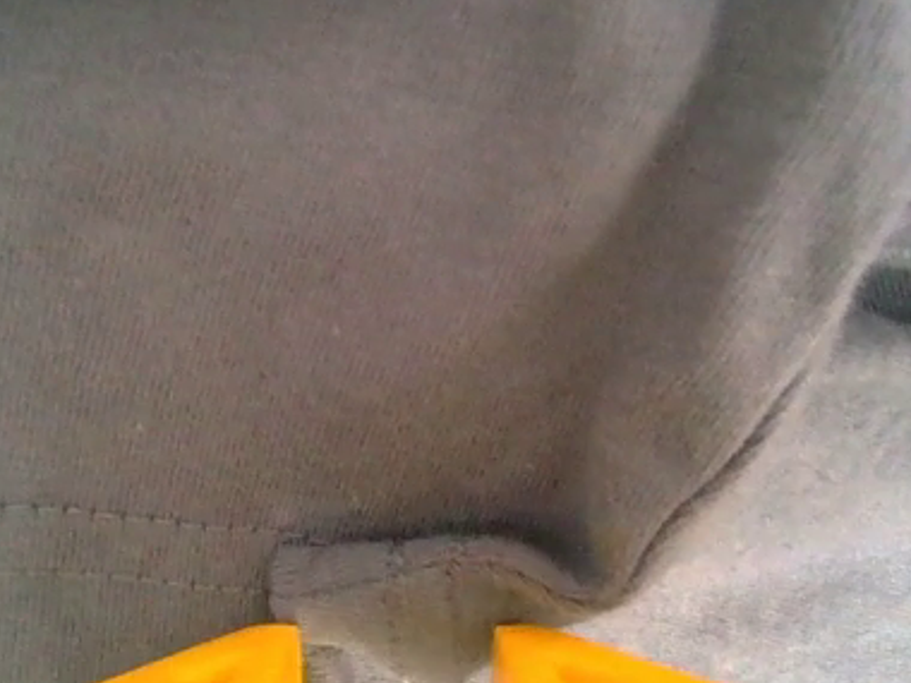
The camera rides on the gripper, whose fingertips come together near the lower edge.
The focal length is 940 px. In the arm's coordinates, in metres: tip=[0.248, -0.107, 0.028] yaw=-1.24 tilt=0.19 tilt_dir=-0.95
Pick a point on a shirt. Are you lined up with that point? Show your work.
Shirt: pixel (403, 607)
Going straight down, the gripper lands at: (397, 675)
Offset right in the picture ~ 0.001 m
Offset up in the picture ~ 0.009 m
Picture right, in the arm's axes = (cos(yaw), sin(yaw)) = (cos(-1.24), sin(-1.24)) = (0.325, -0.946)
Picture up, in the arm's axes = (-sin(yaw), cos(yaw)) = (0.946, 0.325)
Move = offset right * picture right + offset up * picture up = 0.001 * (0.325, -0.946) + 0.009 * (0.946, 0.325) = (0.009, 0.002) m
Goal = tip + move = (0.248, -0.107) + (0.009, 0.002) = (0.257, -0.105) m
Distance to move = sqrt(0.009**2 + 0.002**2) = 0.009 m
Lined up (within 0.02 m)? 0.009 < 0.02, so yes
